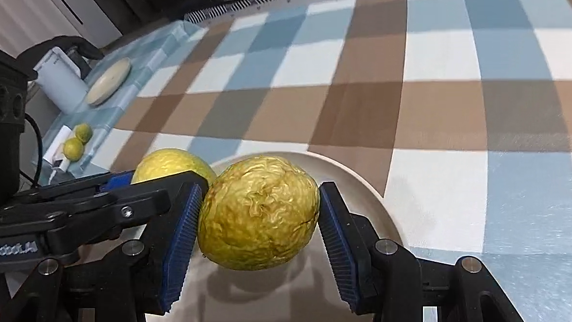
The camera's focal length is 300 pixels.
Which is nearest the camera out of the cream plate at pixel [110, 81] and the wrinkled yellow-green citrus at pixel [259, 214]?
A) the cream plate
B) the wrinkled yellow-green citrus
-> B) the wrinkled yellow-green citrus
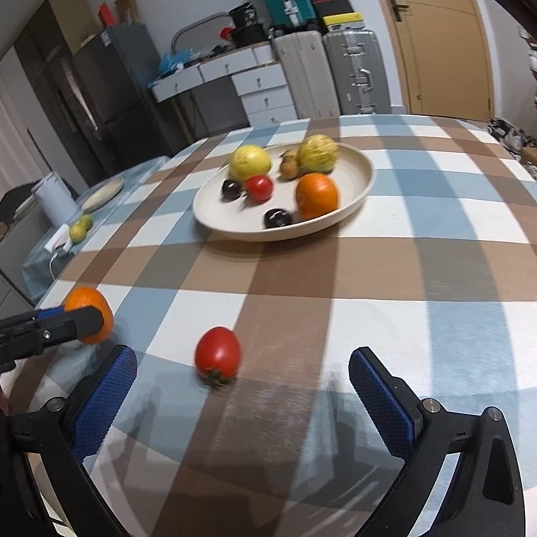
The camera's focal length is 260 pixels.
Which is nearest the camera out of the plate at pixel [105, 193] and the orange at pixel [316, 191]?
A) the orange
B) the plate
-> A) the orange
